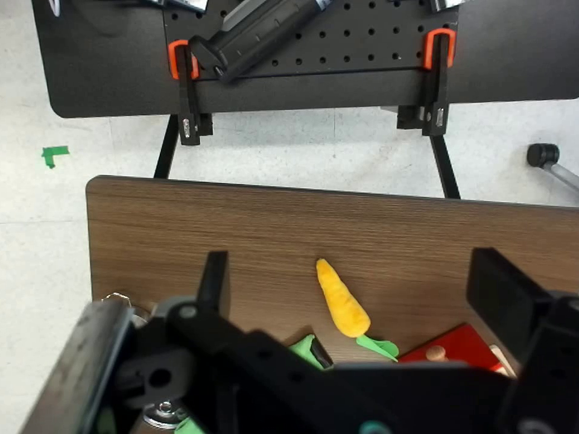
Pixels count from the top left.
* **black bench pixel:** (x=101, y=72)
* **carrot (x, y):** (x=342, y=301)
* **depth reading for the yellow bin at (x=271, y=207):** No yellow bin in view
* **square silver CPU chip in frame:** False
